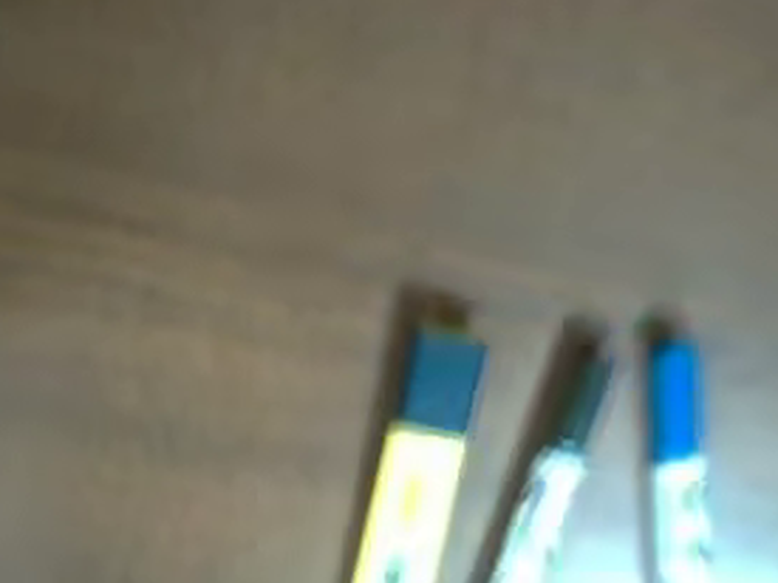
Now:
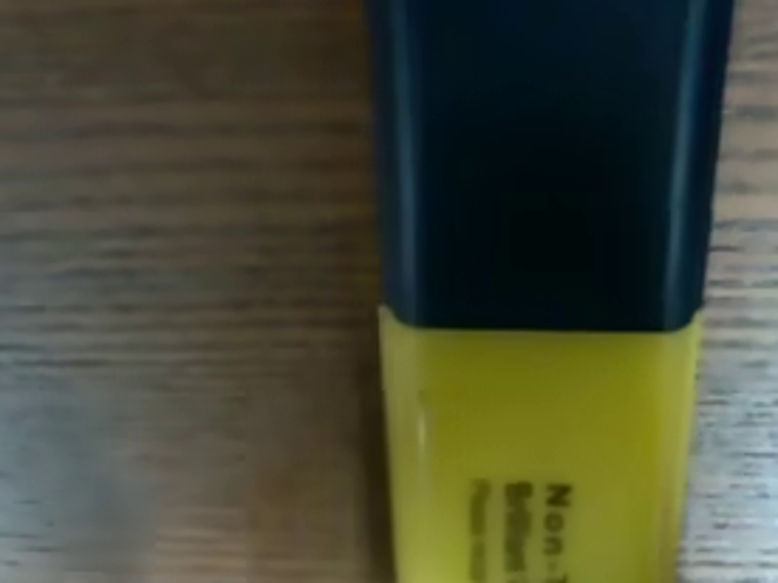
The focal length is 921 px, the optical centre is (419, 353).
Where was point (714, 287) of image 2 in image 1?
[471, 438]
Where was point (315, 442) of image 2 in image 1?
[349, 465]
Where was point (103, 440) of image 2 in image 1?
[280, 453]
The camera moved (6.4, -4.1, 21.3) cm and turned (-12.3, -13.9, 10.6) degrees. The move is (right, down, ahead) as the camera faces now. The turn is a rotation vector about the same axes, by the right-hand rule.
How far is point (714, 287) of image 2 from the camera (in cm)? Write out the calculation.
Same point in image 1: (471, 438)
Lens distortion: small
Without the rotation = (471, 438) rotated by (12.3, 13.9, -10.6) degrees = (700, 206)
Parallax in y = 206 - 287 = -81 px
Pixels from centre = 206 - 353 = -147 px
Depth = (focal length * move down - pixels from centre * move ahead) / parallax = (921 * (-4.1) - (-147) * 21.3) / (-81) = (-3776.1 - (-3131.1)) / (-81) = -645 / (-81) = 8.0 cm
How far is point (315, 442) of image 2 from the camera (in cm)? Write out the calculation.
Same point in image 1: (349, 465)
Lens distortion: small
Without the rotation = (349, 465) rotated by (12.3, 13.9, -10.6) degrees = (577, 257)
Parallax in x = 577 - 315 = 262 px
Pixels from centre = 577 - 419 = 158 px
Depth = (focal length * move right - pixels from centre * move ahead) / parallax = (921 * 6.4 - 158 * 21.3) / 262 = (5894.4 - 3365.4) / 262 = 2529 / 262 = 9.7 cm
